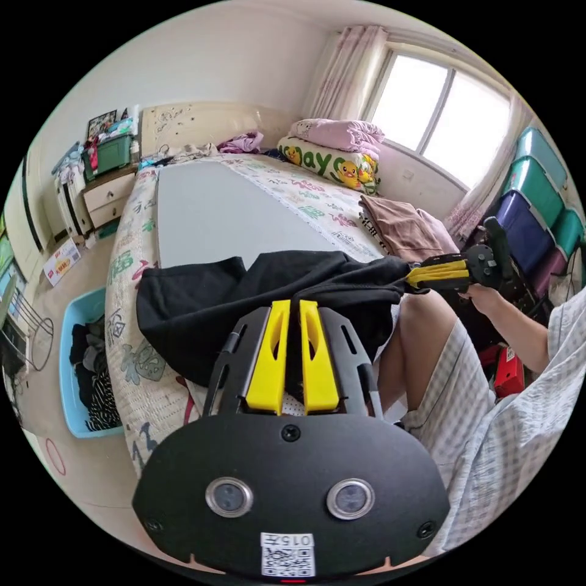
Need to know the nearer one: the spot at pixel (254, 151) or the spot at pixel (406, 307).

Should be the spot at pixel (406, 307).

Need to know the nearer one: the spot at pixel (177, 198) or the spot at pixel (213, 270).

Should be the spot at pixel (213, 270).

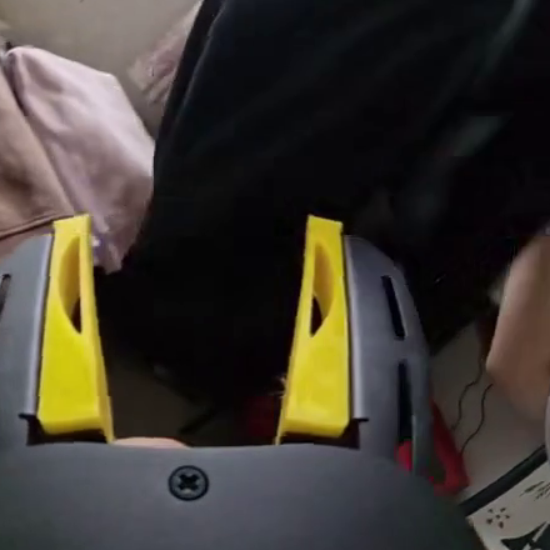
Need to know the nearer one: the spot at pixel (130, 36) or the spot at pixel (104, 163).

Should be the spot at pixel (104, 163).

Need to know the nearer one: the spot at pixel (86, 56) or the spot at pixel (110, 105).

Should be the spot at pixel (110, 105).

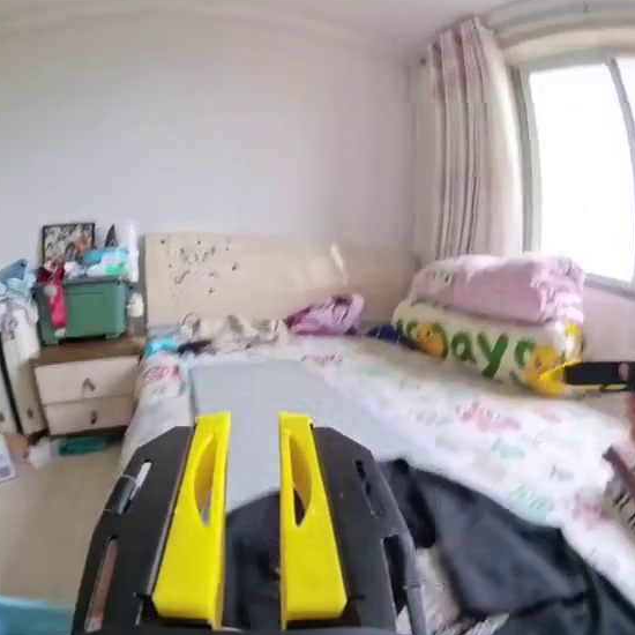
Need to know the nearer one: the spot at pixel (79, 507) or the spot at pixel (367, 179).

Should be the spot at pixel (79, 507).

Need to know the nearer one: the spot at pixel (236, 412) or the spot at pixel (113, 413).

Should be the spot at pixel (236, 412).

